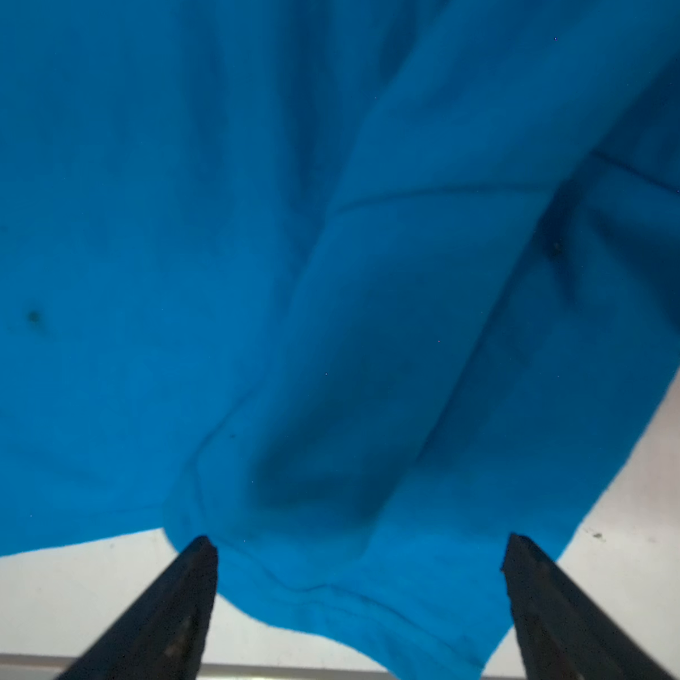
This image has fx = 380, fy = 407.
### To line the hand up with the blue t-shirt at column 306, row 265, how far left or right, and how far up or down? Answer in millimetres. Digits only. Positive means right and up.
-14, 53

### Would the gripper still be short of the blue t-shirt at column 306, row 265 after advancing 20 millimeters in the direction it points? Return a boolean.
True

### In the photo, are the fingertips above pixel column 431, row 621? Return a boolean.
True

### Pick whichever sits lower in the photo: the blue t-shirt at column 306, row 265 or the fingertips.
The fingertips

